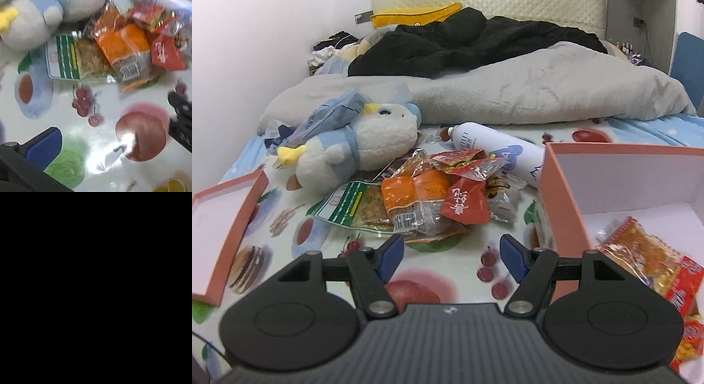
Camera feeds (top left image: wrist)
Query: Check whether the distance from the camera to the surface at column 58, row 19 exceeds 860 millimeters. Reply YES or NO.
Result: NO
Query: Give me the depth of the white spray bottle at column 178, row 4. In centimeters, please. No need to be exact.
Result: 43 centimeters
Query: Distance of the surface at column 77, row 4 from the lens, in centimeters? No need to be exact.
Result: 38 centimeters
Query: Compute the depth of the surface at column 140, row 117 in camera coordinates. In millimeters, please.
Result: 391 millimeters
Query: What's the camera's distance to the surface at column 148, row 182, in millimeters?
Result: 349 millimeters
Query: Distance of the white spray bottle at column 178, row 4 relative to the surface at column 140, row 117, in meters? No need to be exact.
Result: 0.24 meters
